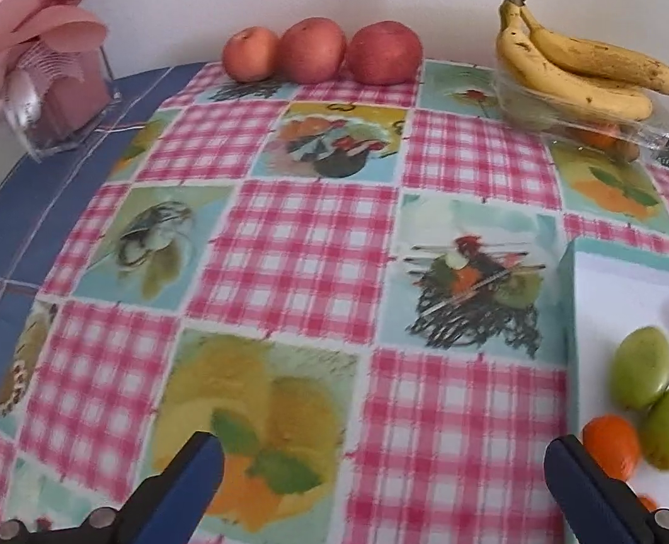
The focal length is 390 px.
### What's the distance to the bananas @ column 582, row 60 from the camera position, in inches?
10.2 inches.

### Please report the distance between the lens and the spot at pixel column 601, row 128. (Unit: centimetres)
25.8 centimetres.

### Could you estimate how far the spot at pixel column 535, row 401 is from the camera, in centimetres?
17.9 centimetres.

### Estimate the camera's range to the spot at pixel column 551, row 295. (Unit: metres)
0.214 metres.

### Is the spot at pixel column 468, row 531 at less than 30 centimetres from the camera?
Yep.

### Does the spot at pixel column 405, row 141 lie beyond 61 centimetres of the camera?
Nope.

